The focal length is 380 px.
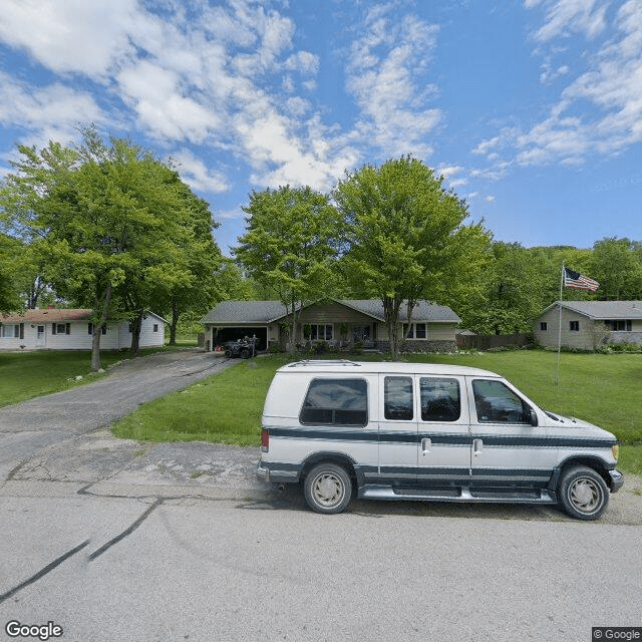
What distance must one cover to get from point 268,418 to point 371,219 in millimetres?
16729

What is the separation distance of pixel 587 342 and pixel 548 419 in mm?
36114

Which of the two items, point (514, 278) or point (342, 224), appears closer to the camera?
point (342, 224)

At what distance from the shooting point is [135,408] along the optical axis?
12414 mm

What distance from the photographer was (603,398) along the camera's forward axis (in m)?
14.5

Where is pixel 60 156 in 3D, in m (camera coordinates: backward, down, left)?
(-21.41, -9.36, 14.85)

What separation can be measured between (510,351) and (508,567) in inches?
1422

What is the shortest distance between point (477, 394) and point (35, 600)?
5578 mm

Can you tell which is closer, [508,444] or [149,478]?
[508,444]

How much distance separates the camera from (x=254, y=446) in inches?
331

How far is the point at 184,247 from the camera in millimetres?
27375

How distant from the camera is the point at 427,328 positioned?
32750 millimetres

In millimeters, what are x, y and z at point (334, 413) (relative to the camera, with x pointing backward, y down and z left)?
(-5570, 1377, -201)

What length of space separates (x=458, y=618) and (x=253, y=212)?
24580 mm

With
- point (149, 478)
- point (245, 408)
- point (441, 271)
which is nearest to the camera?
point (149, 478)

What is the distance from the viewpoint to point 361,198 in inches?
870

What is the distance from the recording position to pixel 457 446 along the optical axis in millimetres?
5410

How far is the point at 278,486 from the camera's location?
240 inches

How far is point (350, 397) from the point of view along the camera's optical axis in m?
5.62

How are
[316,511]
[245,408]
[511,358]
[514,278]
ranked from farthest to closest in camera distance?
1. [514,278]
2. [511,358]
3. [245,408]
4. [316,511]

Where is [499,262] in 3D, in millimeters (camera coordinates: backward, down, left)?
(-38781, -6065, -18403)

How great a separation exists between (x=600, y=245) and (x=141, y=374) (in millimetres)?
66564
